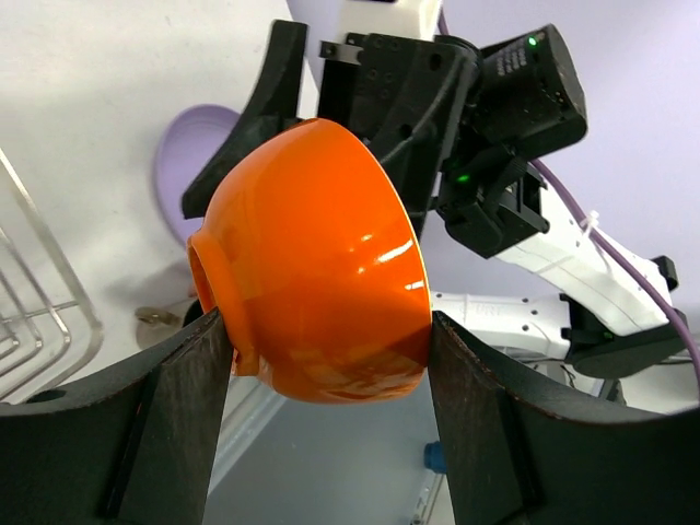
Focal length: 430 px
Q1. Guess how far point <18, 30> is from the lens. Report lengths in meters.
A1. 0.355

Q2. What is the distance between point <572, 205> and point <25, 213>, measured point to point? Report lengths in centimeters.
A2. 46.0

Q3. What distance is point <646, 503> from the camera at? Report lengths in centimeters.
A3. 4.5

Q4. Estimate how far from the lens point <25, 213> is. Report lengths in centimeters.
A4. 34.3

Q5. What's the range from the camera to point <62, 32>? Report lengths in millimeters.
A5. 385

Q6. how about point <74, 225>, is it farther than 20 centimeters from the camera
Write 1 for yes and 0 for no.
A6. 1

